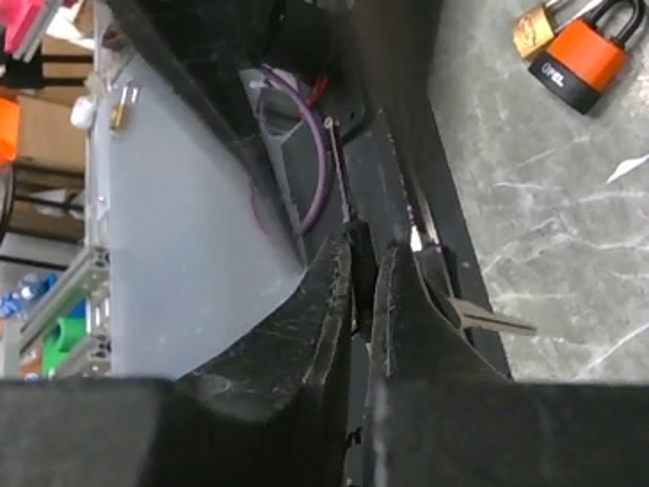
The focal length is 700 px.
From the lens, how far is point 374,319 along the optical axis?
10.1cm

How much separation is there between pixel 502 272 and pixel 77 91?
89.29 inches

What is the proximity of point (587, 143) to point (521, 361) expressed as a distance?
0.134 m

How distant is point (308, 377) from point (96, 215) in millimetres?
964

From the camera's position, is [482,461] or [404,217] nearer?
[482,461]

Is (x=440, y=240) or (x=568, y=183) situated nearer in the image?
(x=568, y=183)

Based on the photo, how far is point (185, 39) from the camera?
120 mm

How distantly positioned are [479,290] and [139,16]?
1.183ft

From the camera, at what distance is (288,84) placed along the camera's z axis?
0.607 meters

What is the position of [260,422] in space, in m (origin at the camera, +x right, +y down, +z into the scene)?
(-0.004, 0.011, 0.044)

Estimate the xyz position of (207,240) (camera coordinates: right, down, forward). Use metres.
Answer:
(-0.118, -0.004, 0.729)

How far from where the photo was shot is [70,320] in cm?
99.1

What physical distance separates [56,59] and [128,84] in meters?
1.086

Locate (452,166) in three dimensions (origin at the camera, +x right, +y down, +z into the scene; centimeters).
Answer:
(8.9, -5.3, 47.6)

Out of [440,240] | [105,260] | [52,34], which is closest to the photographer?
[440,240]

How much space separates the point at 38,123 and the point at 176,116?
5.786 feet

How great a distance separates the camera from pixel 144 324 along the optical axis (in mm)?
813

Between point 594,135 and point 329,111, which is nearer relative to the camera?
point 594,135

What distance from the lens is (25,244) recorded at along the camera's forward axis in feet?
7.439

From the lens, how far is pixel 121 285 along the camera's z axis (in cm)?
88.4

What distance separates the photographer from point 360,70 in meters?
0.564

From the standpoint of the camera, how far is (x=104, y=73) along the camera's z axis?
1.065 m

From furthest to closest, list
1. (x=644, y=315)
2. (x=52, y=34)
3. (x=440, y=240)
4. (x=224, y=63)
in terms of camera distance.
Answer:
(x=52, y=34), (x=440, y=240), (x=644, y=315), (x=224, y=63)
